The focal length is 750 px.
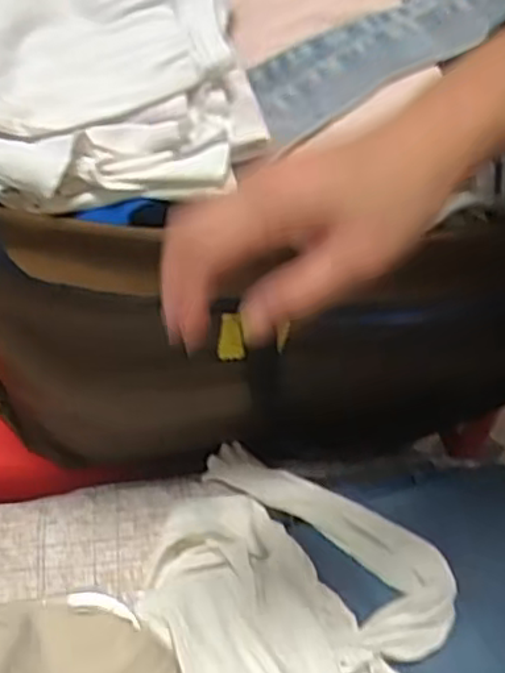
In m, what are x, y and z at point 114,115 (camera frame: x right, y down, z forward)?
(-0.092, -0.142, 0.502)

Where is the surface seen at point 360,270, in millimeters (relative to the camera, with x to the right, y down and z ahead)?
(44, -26, 335)

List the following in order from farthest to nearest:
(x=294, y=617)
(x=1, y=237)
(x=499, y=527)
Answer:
(x=499, y=527) > (x=294, y=617) > (x=1, y=237)

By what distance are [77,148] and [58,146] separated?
0.53 inches

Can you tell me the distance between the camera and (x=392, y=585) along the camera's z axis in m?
0.66

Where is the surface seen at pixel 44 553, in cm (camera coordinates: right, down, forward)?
(-20.2, 21.1, 68.9)

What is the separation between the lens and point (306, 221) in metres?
0.33

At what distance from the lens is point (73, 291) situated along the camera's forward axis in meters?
0.51

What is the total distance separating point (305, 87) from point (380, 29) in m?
0.07

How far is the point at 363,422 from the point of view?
691 millimetres

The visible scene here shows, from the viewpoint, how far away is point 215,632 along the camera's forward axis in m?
0.60

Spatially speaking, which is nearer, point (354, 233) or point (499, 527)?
point (354, 233)

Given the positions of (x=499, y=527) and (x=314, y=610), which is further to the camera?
(x=499, y=527)

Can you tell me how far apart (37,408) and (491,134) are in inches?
17.26

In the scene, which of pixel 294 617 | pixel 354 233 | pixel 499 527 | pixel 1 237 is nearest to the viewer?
pixel 354 233

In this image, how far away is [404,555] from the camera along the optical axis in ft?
2.19

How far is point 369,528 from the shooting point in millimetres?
678

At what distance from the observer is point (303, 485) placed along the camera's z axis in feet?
2.30

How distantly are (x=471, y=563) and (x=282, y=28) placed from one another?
18.31 inches

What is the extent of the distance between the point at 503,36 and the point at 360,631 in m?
0.46

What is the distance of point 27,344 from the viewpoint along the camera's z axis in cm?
56.9

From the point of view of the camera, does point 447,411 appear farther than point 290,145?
Yes

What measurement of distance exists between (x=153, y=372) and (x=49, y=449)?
244 mm
